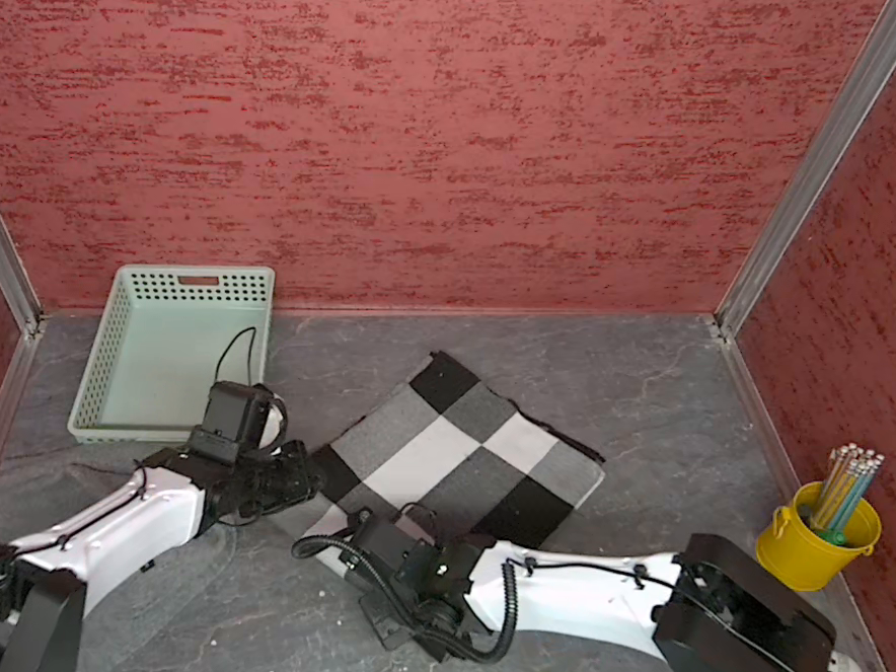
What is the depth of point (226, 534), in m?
0.935
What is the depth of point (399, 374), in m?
1.158
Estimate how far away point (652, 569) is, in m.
0.521
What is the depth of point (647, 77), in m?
0.939
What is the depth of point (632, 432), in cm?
108.9
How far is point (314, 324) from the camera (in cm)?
122.9
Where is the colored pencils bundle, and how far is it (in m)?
(849, 470), 0.848 m
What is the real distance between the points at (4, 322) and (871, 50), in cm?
129.1
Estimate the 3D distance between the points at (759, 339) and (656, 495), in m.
0.381
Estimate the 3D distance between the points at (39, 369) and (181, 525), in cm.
66.1
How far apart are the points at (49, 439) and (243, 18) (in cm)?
63.6
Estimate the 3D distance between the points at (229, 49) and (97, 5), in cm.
15.9
